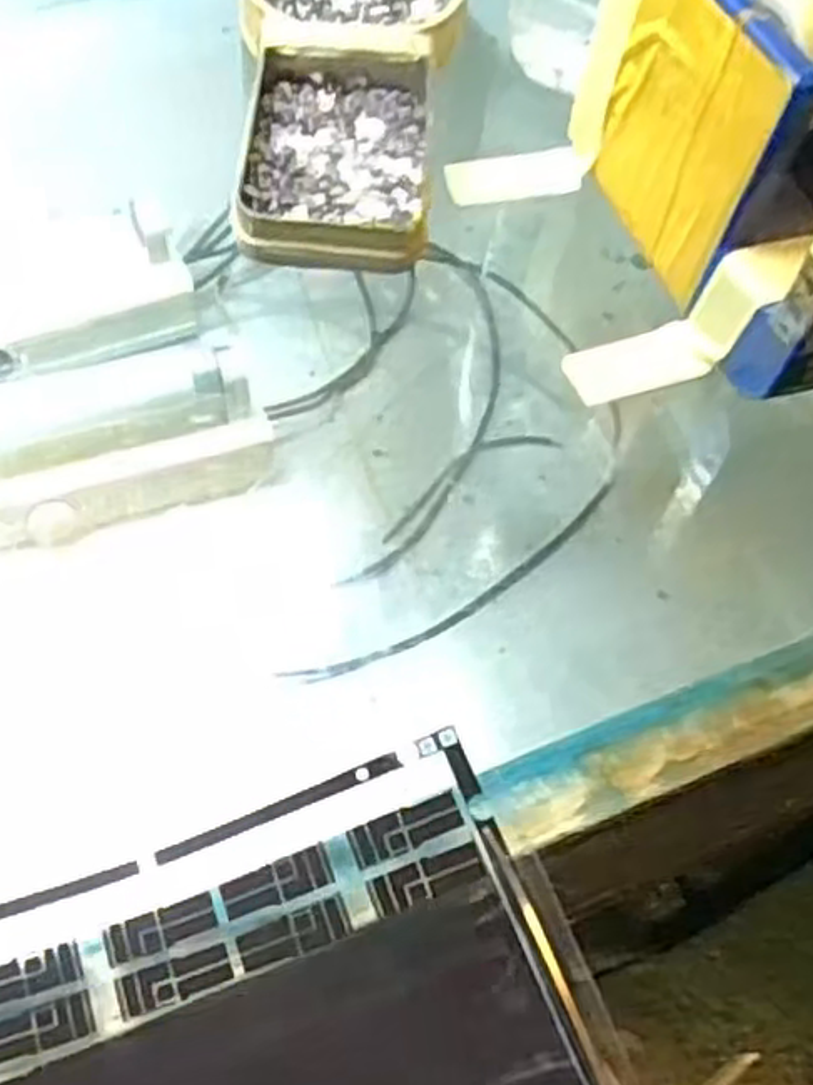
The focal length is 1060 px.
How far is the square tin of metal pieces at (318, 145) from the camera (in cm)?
34.8
